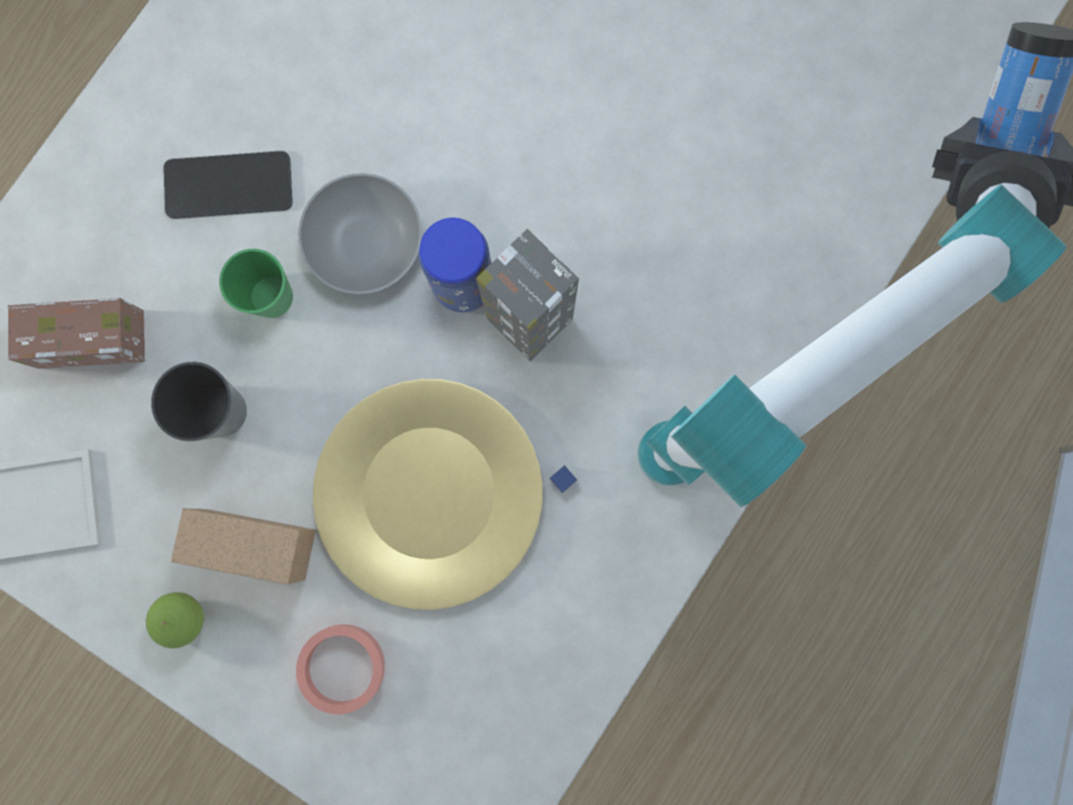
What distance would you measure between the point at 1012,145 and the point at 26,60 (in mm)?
2033

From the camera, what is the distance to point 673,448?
927 mm

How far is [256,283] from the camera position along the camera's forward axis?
121.6 cm

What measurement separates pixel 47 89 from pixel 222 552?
4.999ft

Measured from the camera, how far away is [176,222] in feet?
4.04

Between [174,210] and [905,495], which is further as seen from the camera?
[905,495]

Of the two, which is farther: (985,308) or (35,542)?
(985,308)

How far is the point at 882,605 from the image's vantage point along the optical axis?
204.7 centimetres

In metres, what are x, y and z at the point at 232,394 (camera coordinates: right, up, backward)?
(-0.330, 0.008, -1.115)

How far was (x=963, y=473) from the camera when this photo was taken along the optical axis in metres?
2.08

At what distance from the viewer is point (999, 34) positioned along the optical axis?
4.107ft

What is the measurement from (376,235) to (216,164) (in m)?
0.21

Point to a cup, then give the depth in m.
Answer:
(197, 403), 1.198 m

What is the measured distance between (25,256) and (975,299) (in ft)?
3.48

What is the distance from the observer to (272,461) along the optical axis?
1.20 m

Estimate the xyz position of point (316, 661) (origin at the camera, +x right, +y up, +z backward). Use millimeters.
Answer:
(-251, -296, -1171)

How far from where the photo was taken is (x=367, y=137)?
4.070ft
